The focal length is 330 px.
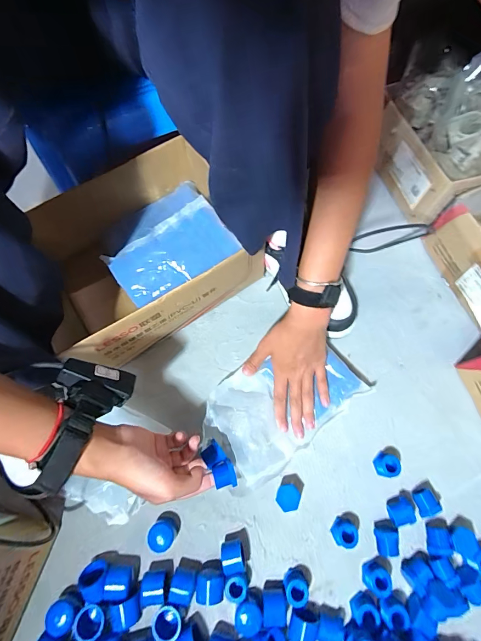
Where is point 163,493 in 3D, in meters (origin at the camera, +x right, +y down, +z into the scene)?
(-0.073, 0.164, 0.331)

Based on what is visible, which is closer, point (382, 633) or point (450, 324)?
point (382, 633)

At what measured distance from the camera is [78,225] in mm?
498

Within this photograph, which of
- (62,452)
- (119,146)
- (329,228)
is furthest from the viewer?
(119,146)

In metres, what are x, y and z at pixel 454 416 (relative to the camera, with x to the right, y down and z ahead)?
(0.309, 0.137, 0.475)

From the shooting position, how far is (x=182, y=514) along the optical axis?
439 millimetres

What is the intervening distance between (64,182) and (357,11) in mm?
473

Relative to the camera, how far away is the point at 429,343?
515mm

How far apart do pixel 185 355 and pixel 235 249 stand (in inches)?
6.97

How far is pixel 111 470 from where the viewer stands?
1.057 feet

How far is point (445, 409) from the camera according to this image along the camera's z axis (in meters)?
0.48

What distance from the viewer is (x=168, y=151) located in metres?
0.49

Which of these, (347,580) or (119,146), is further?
(119,146)

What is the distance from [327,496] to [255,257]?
1.091 feet

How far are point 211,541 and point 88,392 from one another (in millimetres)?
256

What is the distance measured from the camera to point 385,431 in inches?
18.57

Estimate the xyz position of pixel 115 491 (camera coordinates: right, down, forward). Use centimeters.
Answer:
(-15.1, 20.6, 42.2)

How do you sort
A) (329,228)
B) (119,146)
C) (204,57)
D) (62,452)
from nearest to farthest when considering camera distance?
1. (204,57)
2. (62,452)
3. (329,228)
4. (119,146)

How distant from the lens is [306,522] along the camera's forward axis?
43.8cm

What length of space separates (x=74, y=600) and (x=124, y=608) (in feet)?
0.22

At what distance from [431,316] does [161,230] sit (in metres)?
0.45

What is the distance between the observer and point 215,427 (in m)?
0.44

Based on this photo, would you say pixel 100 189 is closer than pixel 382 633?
No
